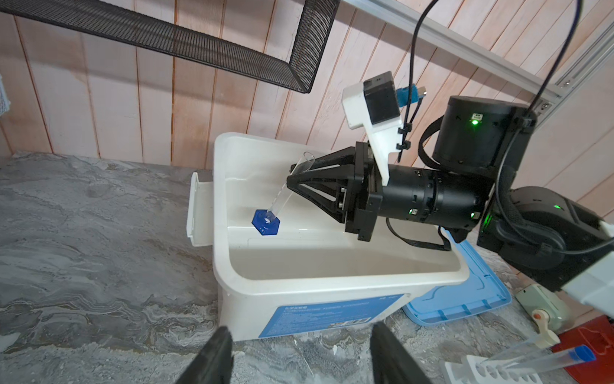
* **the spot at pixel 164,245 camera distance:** 38.8 centimetres
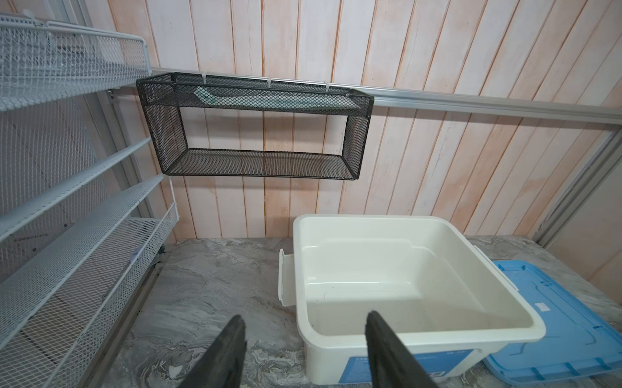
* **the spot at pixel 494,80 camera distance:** 48.7 centimetres
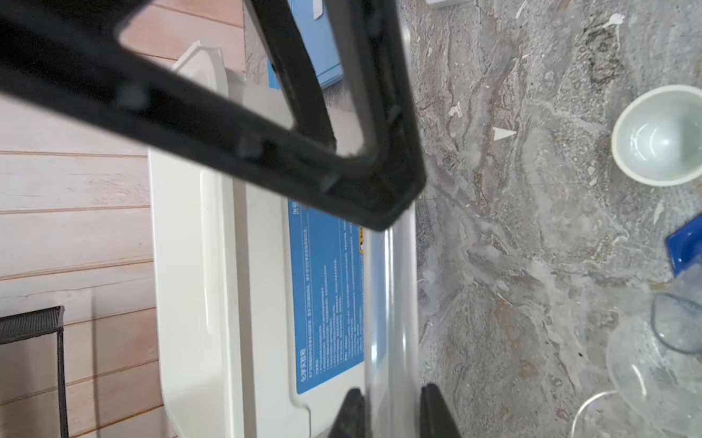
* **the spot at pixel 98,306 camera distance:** 53.8 centimetres
